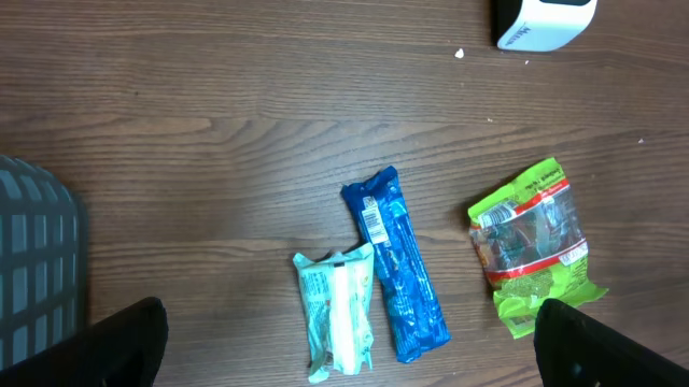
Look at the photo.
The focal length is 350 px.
how far left or right do the fingers have to go to be in line with the blue packet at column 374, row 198
Answer:
right: 2.9 centimeters
Along the direction of approach, how far does the blue packet lie ahead of the tips?
Answer:
24.5 centimeters
